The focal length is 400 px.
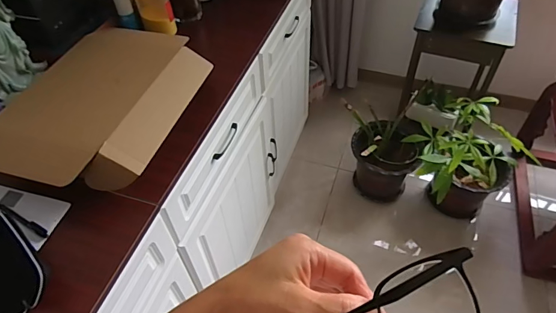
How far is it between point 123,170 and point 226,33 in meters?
0.596

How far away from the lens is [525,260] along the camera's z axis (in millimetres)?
1409

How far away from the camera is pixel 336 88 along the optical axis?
6.576 ft

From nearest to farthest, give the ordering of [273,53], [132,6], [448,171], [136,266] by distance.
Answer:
[136,266] → [132,6] → [273,53] → [448,171]

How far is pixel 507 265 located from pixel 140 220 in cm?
136.5

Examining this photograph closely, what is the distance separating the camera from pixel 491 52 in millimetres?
1380

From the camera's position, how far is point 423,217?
1.626 metres

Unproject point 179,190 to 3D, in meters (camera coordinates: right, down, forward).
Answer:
(-0.194, 0.066, 0.783)

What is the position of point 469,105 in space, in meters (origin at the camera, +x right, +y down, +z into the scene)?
(0.669, -0.180, 1.379)

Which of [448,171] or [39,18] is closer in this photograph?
[39,18]

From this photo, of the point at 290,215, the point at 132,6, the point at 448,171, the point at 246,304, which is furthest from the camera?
the point at 290,215

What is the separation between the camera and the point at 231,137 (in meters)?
0.962

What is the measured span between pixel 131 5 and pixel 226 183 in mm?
514

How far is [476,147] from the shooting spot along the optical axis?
50.34 inches

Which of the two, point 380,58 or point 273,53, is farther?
point 380,58

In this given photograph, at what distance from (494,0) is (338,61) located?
76.1cm

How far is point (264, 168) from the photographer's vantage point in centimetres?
127.2

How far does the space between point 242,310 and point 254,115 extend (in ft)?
2.835

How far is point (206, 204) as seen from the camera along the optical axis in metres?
0.923

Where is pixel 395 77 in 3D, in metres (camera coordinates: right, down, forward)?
(0.563, -0.380, 1.875)

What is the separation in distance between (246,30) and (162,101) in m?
0.445

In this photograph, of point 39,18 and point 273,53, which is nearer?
point 39,18

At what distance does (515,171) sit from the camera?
1650 mm
